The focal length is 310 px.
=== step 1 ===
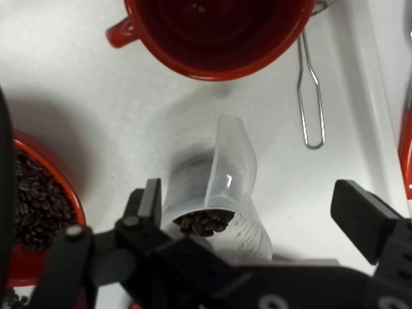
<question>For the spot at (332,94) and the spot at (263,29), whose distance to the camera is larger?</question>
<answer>spot at (332,94)</answer>
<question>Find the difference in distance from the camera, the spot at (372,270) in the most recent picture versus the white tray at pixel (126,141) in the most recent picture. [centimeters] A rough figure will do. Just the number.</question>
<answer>8</answer>
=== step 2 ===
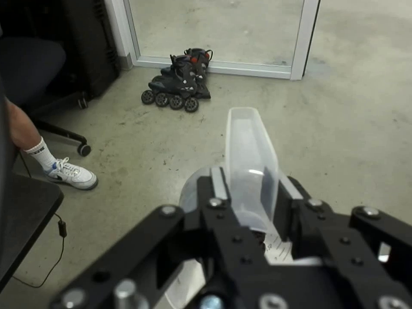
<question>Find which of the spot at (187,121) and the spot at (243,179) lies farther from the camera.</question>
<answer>spot at (187,121)</answer>
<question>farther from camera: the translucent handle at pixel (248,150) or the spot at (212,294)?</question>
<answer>translucent handle at pixel (248,150)</answer>
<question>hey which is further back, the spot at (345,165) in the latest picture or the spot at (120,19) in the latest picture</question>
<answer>spot at (120,19) in the latest picture</answer>
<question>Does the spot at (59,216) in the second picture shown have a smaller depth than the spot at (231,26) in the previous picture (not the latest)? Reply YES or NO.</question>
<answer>NO</answer>
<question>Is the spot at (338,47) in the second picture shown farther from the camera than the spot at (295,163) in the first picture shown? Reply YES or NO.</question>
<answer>YES</answer>
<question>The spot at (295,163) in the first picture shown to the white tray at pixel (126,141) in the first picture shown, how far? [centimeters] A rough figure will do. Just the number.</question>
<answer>15</answer>
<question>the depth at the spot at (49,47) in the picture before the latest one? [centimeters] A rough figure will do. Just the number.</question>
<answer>23</answer>
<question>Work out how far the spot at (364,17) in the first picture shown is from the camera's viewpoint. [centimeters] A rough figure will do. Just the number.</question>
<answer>22</answer>
